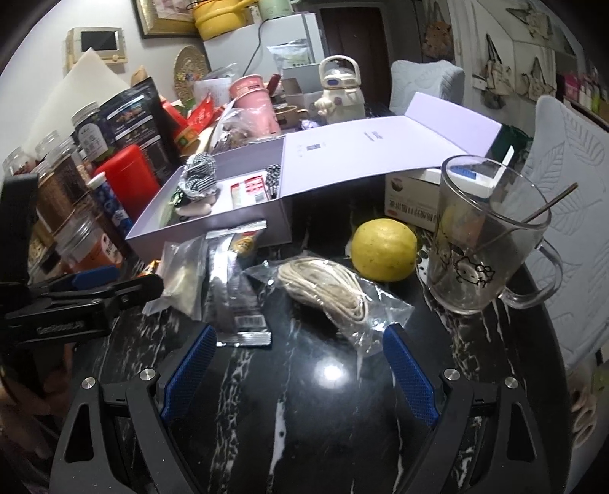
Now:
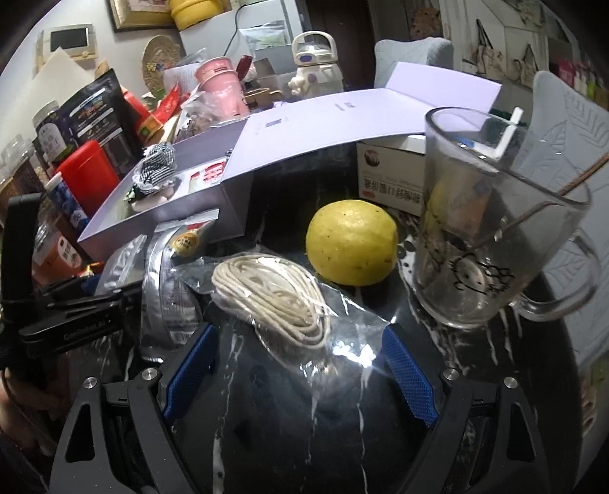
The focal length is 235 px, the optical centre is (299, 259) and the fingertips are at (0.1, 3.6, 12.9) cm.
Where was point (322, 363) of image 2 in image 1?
[364, 334]
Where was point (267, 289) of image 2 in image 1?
[323, 283]
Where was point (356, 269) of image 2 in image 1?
[389, 268]
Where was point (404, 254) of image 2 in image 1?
[420, 260]
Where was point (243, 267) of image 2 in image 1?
[301, 267]
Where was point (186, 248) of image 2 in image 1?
[246, 250]
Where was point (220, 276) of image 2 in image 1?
[286, 274]
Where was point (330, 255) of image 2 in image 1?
[372, 258]
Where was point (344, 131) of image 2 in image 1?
[375, 161]
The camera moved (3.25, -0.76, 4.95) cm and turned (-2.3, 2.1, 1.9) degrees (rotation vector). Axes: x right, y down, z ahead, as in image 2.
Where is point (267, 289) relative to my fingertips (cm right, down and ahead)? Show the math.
Match in image 1: (323, 283)
Lens distortion: small
With the camera's turn undone = (323, 283) rotated by (2.3, -2.1, -1.9) degrees = (315, 273)
Disparity in x = 315 − 267 = 48 px
Pixels from centre = 315 − 299 = 16 px
Depth = (focal length × move right − pixels from centre × move ahead) / disparity = (235 × 3.25 − 16 × 4.95) / 48 = (763.75 − 79.2) / 48 = 684.55 / 48 = 14.3 cm
Right of the camera = (x − centre x) × depth / focal length = (267 − 299) × 14.3 / 235 = -1.9 cm
Down from the camera = (y − centre y) × depth / focal length = (289 − 259) × 14.3 / 235 = 1.8 cm
Offset = (right, down, depth) − fingertips = (-1.9, 1.8, 14.3) − (0.1, 3.6, 12.9) = (-2.0, -1.8, 1.4) cm
Would closing now pinch that exact spot? no
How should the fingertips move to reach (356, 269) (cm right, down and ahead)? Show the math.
Match in image 1: (389, 268)
Lens distortion: too large to triangulate
Depth by eye ≈ 12.8 cm
Right of the camera = (x − centre x) × depth / focal length = (356 − 299) × 12.8 / 235 = 3.1 cm
Down from the camera = (y − centre y) × depth / focal length = (269 − 259) × 12.8 / 235 = 0.5 cm
Offset = (right, down, depth) − fingertips = (3.1, 0.5, 12.8) − (0.1, 3.6, 12.9) = (3.0, -3.1, -0.1) cm
Would closing now pinch that exact spot? no
